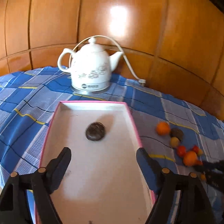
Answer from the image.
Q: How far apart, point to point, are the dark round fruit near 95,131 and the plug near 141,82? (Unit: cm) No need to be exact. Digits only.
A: 37
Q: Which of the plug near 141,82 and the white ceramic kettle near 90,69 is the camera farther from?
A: plug
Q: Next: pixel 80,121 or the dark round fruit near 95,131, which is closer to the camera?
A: dark round fruit near 95,131
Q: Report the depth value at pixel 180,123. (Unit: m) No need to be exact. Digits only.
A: 0.34
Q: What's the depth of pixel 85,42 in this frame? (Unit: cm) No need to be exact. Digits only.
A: 43
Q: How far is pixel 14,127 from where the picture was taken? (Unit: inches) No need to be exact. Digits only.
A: 8
